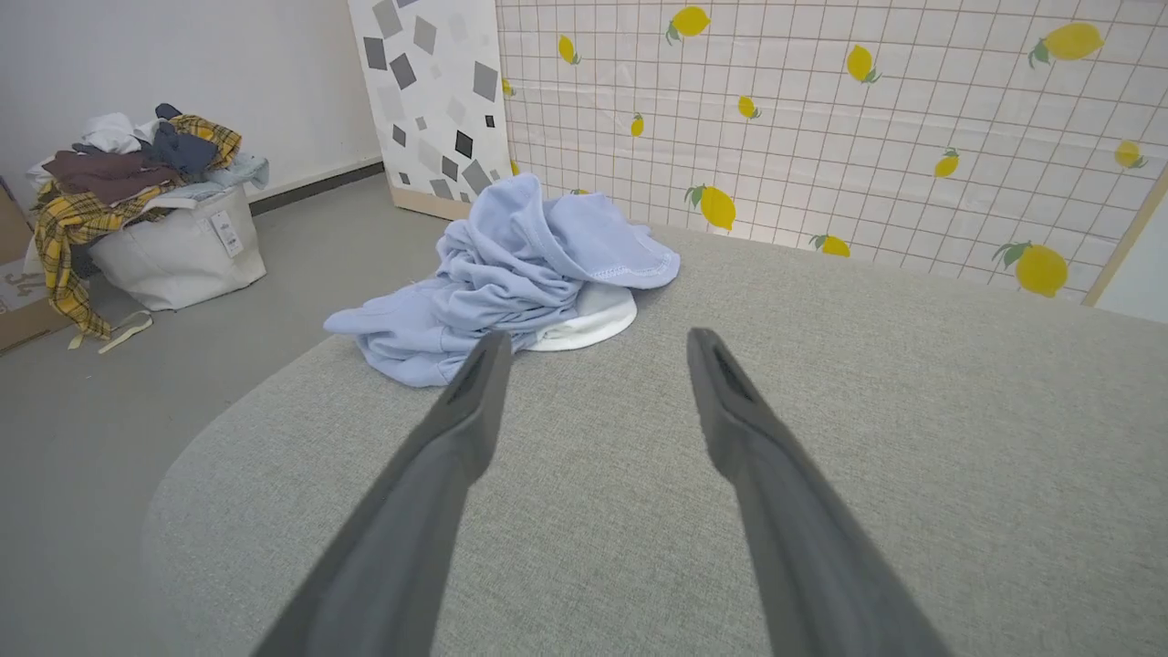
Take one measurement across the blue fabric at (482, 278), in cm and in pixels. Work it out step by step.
Real size: about 21.1 cm
Edges: (356, 336), (621, 215)
Size in pixels = sqrt((621 - 356)^2 + (336 - 215)^2) = 291 px
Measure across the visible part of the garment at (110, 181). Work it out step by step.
Real size: about 10.0 cm
Edges: (110, 204), (111, 153)
Size in pixels = sqrt((111 - 110)^2 + (204 - 153)^2) = 51 px
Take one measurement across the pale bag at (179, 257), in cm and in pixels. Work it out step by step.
Real size: about 20.8 cm
Edges: (165, 217), (196, 302)
Size in pixels = sqrt((196 - 165)^2 + (302 - 217)^2) = 90 px
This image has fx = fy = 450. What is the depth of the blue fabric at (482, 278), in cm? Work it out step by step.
Distance = focal length * real size / size in pixels = 450 * 21.1 / 291 = 32.6 cm
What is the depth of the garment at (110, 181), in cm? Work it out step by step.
Distance = focal length * real size / size in pixels = 450 * 10.0 / 51 = 88.2 cm
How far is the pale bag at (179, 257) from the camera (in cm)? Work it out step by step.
Distance = focal length * real size / size in pixels = 450 * 20.8 / 90 = 104.0 cm
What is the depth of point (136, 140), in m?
0.866
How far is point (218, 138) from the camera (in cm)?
98.3
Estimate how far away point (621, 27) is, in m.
0.869
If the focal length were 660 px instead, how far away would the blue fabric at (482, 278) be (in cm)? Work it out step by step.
Distance = focal length * real size / size in pixels = 660 * 21.1 / 291 = 47.9 cm
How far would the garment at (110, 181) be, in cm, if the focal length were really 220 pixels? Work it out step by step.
Distance = focal length * real size / size in pixels = 220 * 10.0 / 51 = 43.1 cm
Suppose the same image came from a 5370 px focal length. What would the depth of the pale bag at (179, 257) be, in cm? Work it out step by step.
Distance = focal length * real size / size in pixels = 5370 * 20.8 / 90 = 1241.1 cm
